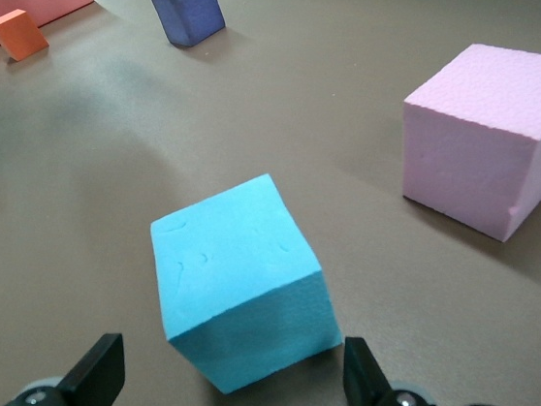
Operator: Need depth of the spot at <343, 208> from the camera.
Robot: 23.7 cm.
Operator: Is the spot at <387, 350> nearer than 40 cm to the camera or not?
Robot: Yep.
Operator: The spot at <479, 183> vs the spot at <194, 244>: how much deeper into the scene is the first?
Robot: 2.7 cm.
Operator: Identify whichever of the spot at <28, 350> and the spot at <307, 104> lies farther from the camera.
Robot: The spot at <307, 104>.
